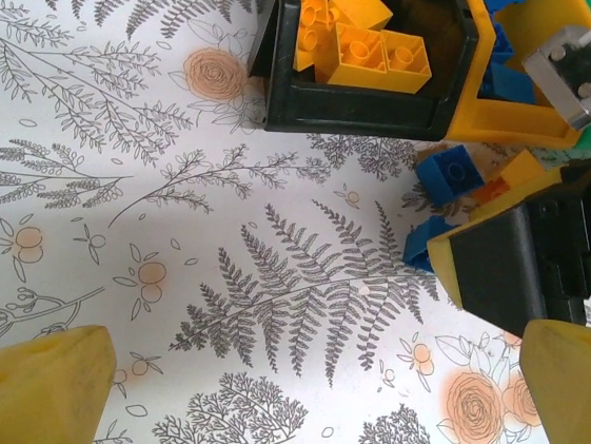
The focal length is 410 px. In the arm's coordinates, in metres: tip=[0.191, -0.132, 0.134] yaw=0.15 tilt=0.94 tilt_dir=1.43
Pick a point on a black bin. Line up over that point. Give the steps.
Black bin: pixel (358, 112)
Going straight down, the gripper lands at: (224, 362)
Error right in the picture: about 0.061 m
Error up in the picture: about 0.132 m
Picture right, in the arm's axes = (cos(yaw), sin(yaw)) = (cos(0.15), sin(0.15)) = (0.989, 0.149)
Picture up, in the arm's axes = (-sin(yaw), cos(yaw)) = (-0.149, 0.989)
Move = error right * picture right + error up * picture up = 0.061 * (0.989, 0.149) + 0.132 * (-0.149, 0.989) = (0.041, 0.140) m
Target = tip + move = (0.191, -0.132) + (0.041, 0.140) = (0.232, 0.008) m
Length of the move = sqrt(0.041^2 + 0.140^2) = 0.146 m
Lined up before moving (within 0.02 m)? 0.146 >= 0.02, so no
